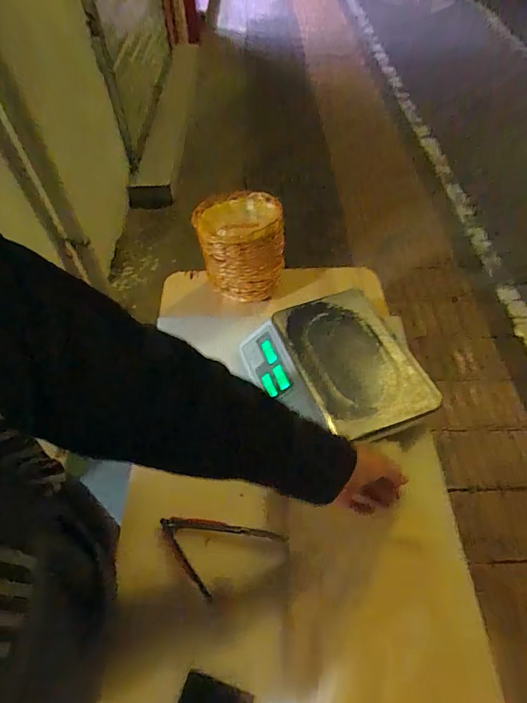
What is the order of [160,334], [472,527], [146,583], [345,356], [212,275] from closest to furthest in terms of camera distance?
[160,334], [146,583], [345,356], [212,275], [472,527]

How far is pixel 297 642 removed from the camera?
0.62 m

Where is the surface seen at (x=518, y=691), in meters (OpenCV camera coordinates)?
(0.835, 1.111, 1.307)

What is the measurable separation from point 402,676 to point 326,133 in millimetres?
927

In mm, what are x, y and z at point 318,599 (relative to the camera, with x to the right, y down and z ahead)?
(88, 396, 640)

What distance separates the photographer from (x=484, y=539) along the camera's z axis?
1.48 m

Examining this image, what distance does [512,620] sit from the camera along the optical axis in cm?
139.9

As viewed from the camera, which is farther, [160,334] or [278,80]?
[278,80]

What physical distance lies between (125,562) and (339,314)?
62.7 cm

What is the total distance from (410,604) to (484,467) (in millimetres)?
1041

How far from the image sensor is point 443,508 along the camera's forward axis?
0.78 meters

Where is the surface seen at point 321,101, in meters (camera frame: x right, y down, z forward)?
(0.094, -0.404, 0.647)

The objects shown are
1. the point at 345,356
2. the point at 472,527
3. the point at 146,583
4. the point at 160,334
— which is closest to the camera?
the point at 160,334

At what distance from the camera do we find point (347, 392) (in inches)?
30.38

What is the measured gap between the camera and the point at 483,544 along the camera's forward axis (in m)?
1.47

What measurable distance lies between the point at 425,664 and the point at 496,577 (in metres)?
1.04

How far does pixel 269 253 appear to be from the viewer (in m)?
0.89

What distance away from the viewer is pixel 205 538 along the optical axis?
700mm

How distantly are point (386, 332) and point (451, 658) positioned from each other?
56.8cm

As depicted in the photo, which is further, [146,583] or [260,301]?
[260,301]

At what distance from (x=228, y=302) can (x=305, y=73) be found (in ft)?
2.02

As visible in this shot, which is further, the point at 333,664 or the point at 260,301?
the point at 260,301

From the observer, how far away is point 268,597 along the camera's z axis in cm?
65.4
